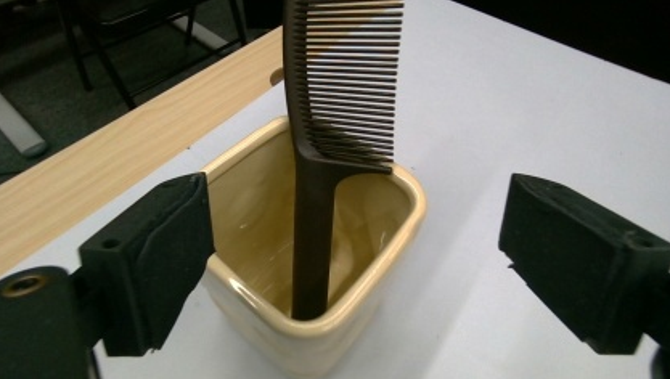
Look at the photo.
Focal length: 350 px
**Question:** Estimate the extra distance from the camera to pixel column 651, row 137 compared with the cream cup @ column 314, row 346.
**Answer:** ~0.218 meters.

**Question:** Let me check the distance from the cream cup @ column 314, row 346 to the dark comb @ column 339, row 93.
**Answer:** ~0.092 meters.

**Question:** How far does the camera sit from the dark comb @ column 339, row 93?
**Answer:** ~0.137 meters.

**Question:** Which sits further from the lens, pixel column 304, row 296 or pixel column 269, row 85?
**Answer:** Pixel column 269, row 85.

